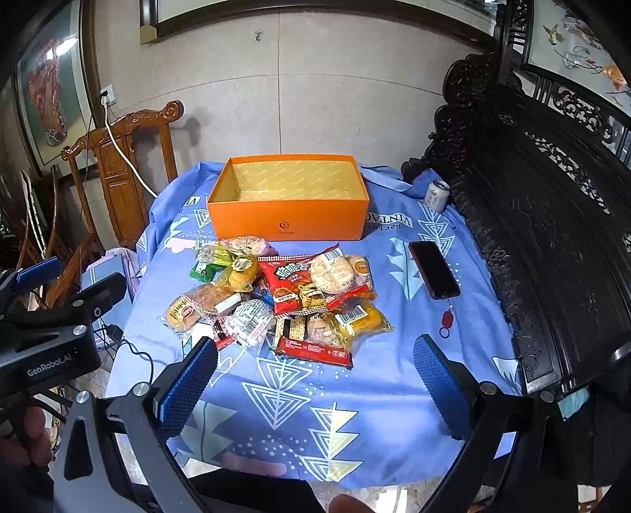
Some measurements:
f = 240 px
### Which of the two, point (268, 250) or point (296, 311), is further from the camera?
point (268, 250)

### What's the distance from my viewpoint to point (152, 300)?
43.2 centimetres

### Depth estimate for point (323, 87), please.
54.2 centimetres

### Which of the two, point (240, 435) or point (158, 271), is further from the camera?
point (158, 271)

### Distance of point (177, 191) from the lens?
62.0 centimetres

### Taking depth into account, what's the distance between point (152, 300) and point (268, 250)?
28.0 centimetres

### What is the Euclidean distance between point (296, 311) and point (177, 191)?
55.0 centimetres

